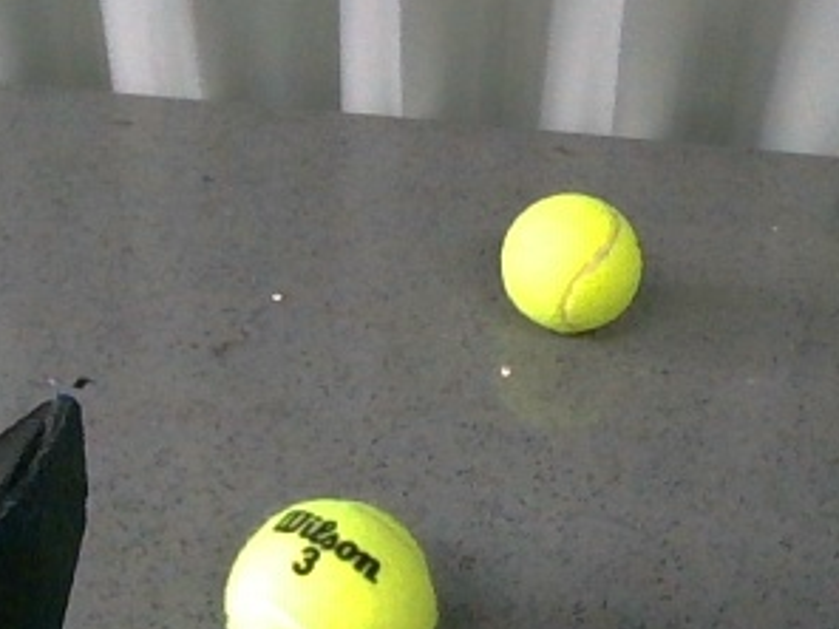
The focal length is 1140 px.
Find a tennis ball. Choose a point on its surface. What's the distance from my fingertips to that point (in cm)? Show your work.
Where the fingertips would meet: pixel (533, 448), depth ≈ 10.2 cm
Tennis ball: pixel (333, 596), depth ≈ 34.9 cm
Forward = object depth - fingertip depth = 34.9 - 10.2 = 24.7 cm
Right of the fingertips ≈ -4.0 cm
Down from the fingertips ≈ 9.8 cm
Total distance = sqrt(forward^2 + right^2 + down^2) = sqrt(24.7^2 + (-4.0)^2 + 9.8^2) = 26.9 cm
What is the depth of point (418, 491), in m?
0.461
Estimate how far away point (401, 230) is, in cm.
62.9
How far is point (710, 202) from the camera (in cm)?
67.0
